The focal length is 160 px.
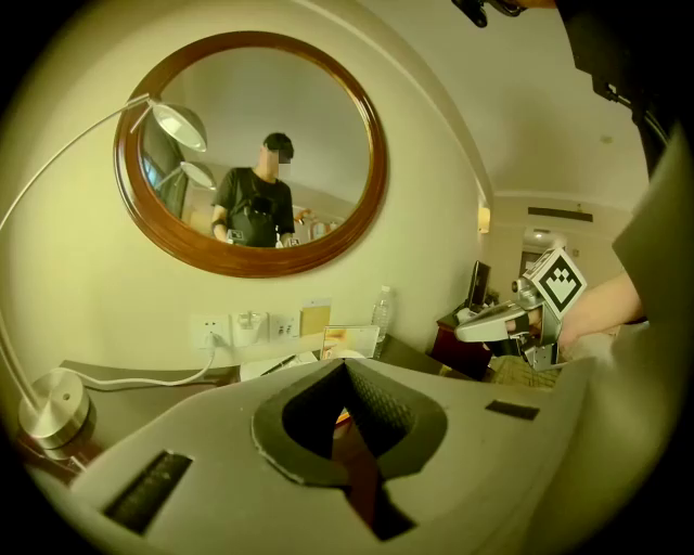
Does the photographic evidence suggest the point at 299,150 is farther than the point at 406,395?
Yes

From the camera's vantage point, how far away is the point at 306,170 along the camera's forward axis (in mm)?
385

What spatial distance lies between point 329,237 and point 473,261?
6.701 ft

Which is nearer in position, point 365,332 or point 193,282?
point 193,282

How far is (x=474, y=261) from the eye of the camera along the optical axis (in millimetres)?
1712

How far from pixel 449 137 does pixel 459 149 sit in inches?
9.93

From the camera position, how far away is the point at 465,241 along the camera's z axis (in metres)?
1.341

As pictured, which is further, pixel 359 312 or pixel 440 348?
pixel 440 348

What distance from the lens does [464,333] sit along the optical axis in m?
0.177

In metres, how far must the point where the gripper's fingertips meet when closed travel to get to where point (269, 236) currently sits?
0.335

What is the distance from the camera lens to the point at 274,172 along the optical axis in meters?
0.341

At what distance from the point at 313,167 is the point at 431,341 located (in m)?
1.373

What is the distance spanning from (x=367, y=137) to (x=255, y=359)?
0.797 m

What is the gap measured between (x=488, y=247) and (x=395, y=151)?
10.405ft

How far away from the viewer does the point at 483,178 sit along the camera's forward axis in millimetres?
1792

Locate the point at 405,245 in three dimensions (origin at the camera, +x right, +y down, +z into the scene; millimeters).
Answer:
(283, -129, 704)

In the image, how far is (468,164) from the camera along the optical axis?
1.272 meters

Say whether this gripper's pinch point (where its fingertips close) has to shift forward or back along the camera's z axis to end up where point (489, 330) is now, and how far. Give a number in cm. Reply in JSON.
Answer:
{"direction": "forward", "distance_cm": 4.1}

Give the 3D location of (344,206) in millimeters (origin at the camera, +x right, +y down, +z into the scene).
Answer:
(7, -204, 472)

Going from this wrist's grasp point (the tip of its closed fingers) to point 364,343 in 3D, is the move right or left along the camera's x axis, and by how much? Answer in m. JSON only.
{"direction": "right", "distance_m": 0.062}

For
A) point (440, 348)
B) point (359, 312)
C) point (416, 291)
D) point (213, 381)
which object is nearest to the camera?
point (213, 381)

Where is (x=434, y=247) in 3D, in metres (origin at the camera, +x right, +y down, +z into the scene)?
(0.552, -0.158, 0.899)

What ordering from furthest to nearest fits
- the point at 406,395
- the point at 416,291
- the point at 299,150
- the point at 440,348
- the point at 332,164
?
the point at 440,348 → the point at 416,291 → the point at 332,164 → the point at 299,150 → the point at 406,395

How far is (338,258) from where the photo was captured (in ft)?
1.657

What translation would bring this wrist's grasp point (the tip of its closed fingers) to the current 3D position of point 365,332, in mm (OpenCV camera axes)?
(63, 122, 361)

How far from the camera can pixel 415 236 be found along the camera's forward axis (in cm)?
74.9

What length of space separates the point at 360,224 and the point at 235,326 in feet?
1.483
